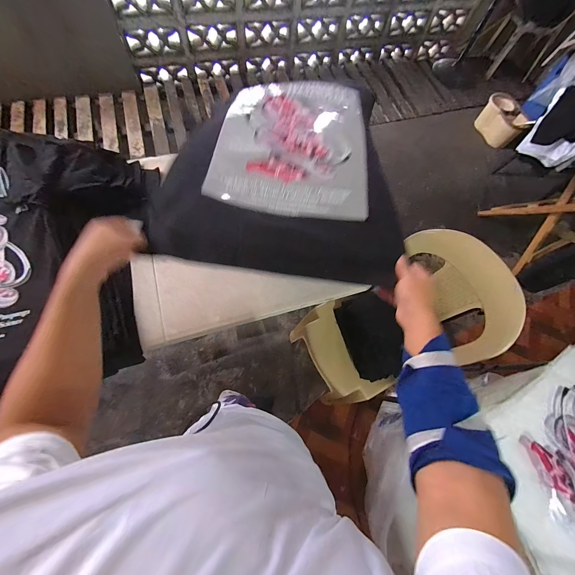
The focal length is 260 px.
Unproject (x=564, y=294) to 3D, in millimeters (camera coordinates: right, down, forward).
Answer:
(1958, 48, 1831)

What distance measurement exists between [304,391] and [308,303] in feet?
2.78

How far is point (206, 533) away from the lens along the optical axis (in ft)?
0.59

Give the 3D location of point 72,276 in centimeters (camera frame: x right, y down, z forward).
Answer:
(-30.5, -1.5, 36.7)

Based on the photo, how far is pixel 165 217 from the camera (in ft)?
1.64

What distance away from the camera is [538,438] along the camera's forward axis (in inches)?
26.39

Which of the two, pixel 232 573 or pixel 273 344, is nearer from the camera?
pixel 232 573

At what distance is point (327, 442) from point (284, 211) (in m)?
1.32

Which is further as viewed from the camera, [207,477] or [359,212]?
[359,212]

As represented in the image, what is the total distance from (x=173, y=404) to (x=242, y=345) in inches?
17.90

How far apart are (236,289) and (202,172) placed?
31.4 cm

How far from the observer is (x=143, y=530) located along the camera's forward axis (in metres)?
0.17

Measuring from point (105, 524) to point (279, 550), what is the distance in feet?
0.42

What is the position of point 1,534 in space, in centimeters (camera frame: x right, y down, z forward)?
(-16.9, 14.5, 15.3)

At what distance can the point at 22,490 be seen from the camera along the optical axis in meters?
0.18

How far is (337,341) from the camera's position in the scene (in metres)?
1.04

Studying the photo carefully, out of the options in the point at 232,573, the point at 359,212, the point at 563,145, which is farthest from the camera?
the point at 563,145

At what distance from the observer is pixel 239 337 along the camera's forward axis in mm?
1503

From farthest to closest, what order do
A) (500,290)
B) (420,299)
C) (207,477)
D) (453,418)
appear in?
1. (500,290)
2. (420,299)
3. (453,418)
4. (207,477)

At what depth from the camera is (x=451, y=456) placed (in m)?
0.29

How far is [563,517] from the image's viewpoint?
0.61 metres

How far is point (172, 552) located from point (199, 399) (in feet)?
4.37

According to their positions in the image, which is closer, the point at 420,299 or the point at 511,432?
the point at 420,299
